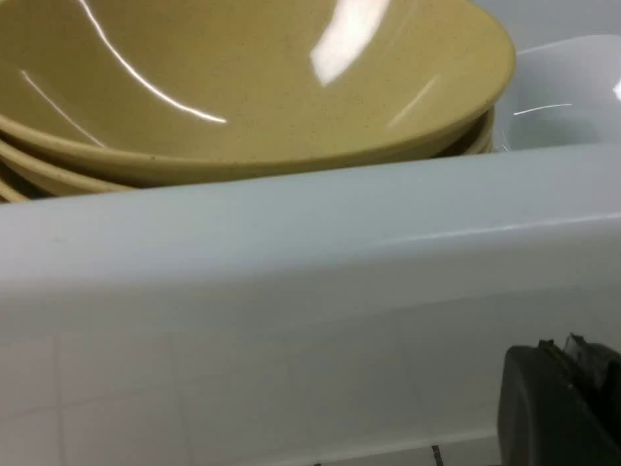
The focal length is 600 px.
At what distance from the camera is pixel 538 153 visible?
5.44 inches

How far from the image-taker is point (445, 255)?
0.122 meters

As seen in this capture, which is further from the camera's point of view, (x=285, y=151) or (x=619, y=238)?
(x=285, y=151)

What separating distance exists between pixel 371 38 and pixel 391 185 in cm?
21.0

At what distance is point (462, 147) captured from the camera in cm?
21.1

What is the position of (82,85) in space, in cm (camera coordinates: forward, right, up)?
(28.5, -10.6, 6.9)

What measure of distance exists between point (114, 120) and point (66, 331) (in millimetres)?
186

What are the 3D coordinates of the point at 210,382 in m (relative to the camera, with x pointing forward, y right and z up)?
(0.151, -0.025, -0.037)

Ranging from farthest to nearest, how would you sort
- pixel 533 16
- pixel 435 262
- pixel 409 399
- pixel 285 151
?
1. pixel 533 16
2. pixel 285 151
3. pixel 409 399
4. pixel 435 262

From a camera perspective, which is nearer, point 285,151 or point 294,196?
point 294,196

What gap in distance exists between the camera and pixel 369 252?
121 mm

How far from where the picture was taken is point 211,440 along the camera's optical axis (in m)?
0.178

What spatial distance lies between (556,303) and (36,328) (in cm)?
11.5

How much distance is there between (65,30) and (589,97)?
268mm

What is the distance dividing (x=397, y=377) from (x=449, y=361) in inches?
0.57

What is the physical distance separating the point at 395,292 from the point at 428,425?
81 mm

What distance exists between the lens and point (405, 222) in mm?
125

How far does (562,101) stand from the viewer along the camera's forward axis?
0.325 meters

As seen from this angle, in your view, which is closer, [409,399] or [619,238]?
[619,238]

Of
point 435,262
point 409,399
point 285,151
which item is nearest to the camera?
point 435,262

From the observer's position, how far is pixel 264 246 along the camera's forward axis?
0.122 metres

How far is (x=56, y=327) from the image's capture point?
126 mm

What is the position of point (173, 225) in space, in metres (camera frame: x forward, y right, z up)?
(0.126, -0.029, 0.002)
